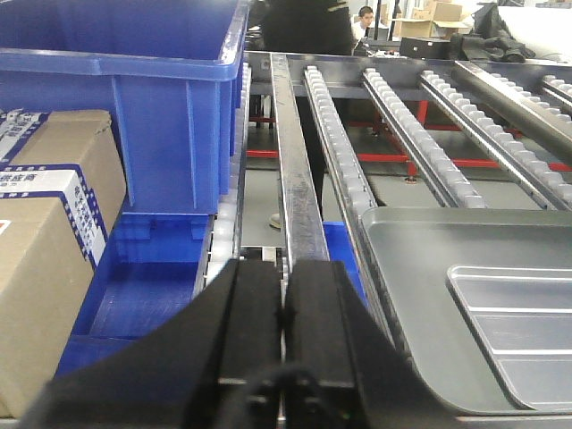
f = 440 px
which nearer the spot at 97,366 or the ribbed blue box @ 115,99:
The spot at 97,366
depth at the spot at 422,142:
732 millimetres
camera-to-spot at 200,67 distance:
360 millimetres
depth of the spot at 281,163:
594 millimetres
the spot at 105,235 depth (from camera):
421 millimetres
